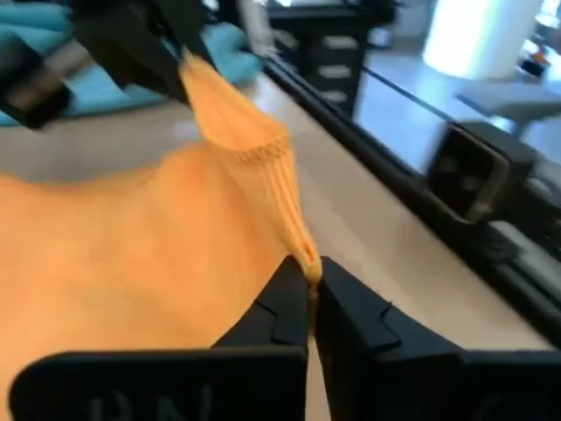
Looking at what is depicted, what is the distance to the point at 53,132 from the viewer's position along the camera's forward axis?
28.6 cm

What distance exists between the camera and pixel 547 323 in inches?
7.10

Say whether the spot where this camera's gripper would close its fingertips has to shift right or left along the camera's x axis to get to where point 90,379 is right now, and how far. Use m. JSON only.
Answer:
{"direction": "left", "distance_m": 0.025}

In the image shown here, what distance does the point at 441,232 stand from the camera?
22.9 cm

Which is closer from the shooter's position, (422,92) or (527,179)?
(527,179)

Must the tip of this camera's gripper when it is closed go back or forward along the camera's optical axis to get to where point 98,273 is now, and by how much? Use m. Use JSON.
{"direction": "forward", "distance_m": 0.072}

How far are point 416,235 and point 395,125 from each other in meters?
2.121

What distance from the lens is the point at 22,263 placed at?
18.2 cm

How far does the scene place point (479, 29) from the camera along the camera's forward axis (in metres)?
2.658

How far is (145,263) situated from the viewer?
0.602 ft

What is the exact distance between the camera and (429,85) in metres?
2.803

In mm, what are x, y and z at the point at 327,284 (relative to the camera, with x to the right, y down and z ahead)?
(11, 17, 86)

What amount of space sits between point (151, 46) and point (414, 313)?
0.198 metres

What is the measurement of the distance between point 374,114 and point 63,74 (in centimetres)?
226.9

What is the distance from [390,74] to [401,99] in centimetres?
52.6

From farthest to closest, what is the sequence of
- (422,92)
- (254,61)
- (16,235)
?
(422,92) → (254,61) → (16,235)

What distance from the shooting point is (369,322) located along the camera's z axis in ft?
0.224

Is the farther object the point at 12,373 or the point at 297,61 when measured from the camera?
the point at 297,61

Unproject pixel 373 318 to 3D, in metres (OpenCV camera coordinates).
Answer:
(0.017, 0.020, 0.070)

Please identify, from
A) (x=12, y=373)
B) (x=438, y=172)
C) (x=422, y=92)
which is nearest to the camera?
(x=12, y=373)

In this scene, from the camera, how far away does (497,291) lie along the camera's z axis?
197mm

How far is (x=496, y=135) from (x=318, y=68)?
0.440 m

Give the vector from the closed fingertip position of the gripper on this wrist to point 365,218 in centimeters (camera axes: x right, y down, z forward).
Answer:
(4.5, -1.6, 12.6)

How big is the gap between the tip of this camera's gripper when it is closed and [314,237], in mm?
108

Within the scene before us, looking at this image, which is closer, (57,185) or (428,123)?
(57,185)

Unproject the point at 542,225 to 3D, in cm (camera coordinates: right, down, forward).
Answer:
(13.7, 0.8, 20.0)
